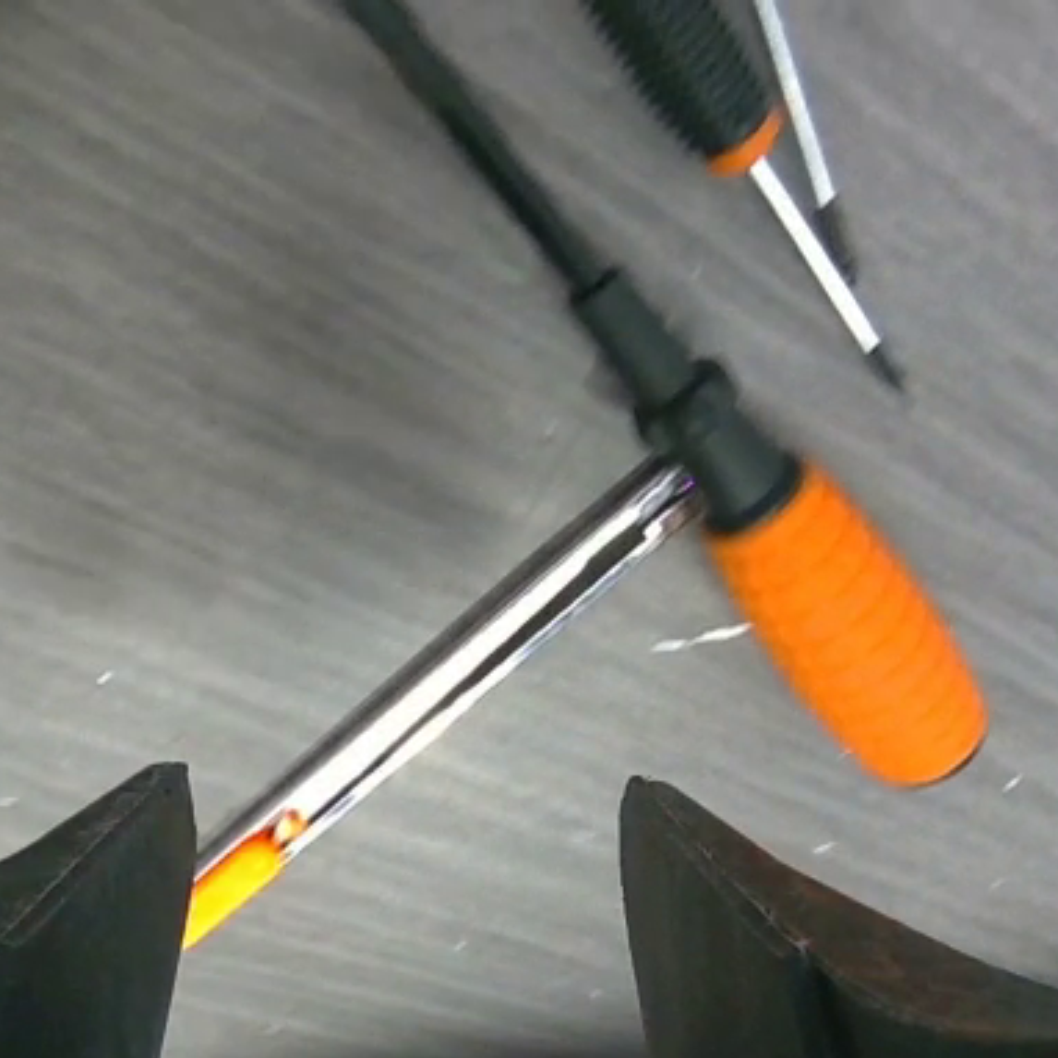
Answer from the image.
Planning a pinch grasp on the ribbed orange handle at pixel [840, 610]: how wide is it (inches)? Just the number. 1.0
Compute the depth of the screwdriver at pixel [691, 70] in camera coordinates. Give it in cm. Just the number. 13.9
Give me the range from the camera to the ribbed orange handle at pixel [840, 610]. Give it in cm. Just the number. 16.9
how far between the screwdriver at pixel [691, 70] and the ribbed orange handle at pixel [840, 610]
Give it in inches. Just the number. 3.2
